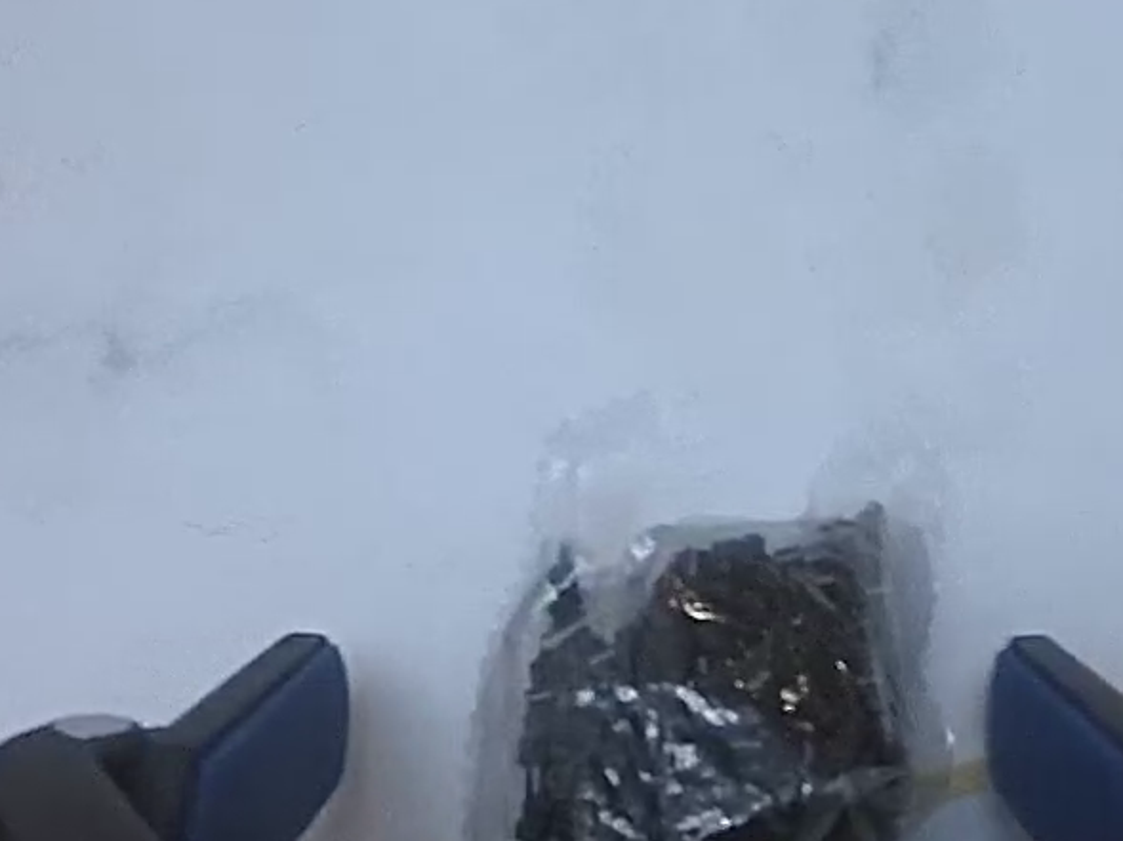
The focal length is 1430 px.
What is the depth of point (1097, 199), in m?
0.21
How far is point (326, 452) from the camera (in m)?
0.19
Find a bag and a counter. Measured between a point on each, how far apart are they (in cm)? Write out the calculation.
Bag: pixel (710, 761), depth: about 13.2 cm
Counter: pixel (519, 20), depth: about 23.2 cm
Gap in the image plane: about 9.7 cm
Depth gap = 23.2 - 13.2 = 10.0 cm
Distance = sqrt(gap in the image plane^2 + depth gap^2) = sqrt(9.7^2 + 10.0^2) = 13.9 cm
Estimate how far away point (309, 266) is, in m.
0.21
